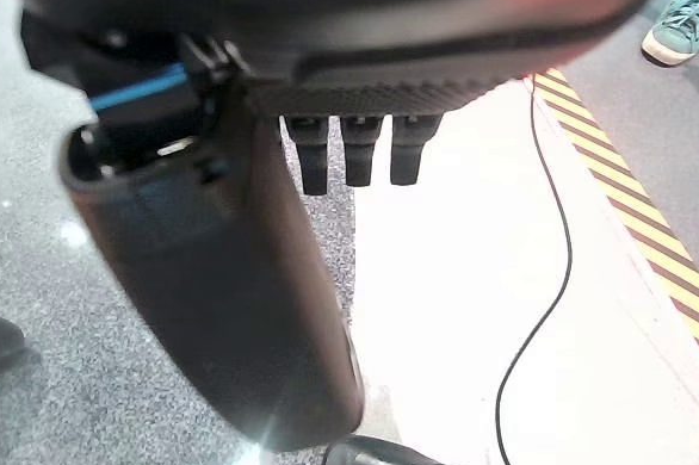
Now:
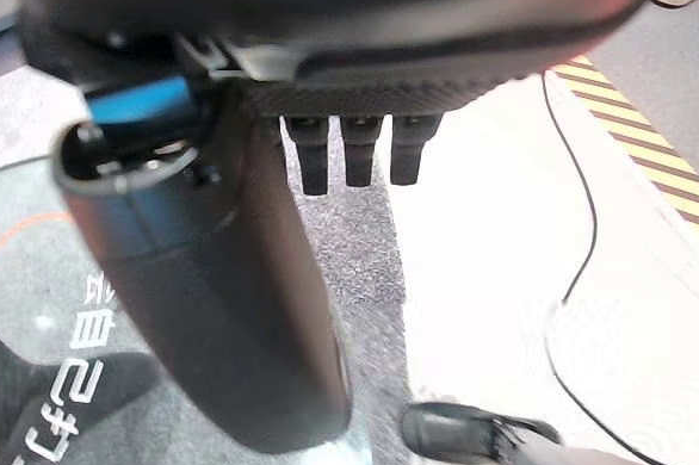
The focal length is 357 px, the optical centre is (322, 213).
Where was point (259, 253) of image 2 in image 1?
on the gripper
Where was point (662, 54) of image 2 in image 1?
[647, 106]
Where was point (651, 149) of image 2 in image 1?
[628, 194]
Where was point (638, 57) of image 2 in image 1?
[624, 104]
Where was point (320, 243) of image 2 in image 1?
hidden
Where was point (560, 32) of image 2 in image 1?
on the gripper
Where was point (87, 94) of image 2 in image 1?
on the gripper
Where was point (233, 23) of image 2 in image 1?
on the gripper
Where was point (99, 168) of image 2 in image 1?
on the gripper
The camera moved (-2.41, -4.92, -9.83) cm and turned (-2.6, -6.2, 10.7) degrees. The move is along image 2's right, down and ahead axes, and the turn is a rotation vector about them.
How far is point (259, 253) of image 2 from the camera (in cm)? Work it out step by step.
Match in image 1: it moves with the camera, so can't triangulate
Depth ~ 6.0 cm
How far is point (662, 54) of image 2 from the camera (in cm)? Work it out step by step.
Match in image 1: (647, 106)
Lens distortion: small
Corrected for the turn = (647, 106) rotated by (2.6, 6.2, -10.7) degrees = (701, 4)
Disparity in y = 4 - 54 = -50 px
Pixels from centre = 4 - 213 = -209 px
Depth = (focal length * move down - pixels from centre * move ahead) / disparity = (357 * (-4.92) - (-209) * (-9.83)) / (-50) = (-1756.44 - 2054.47) / (-50) = -3810.91 / (-50) = 76.2 cm
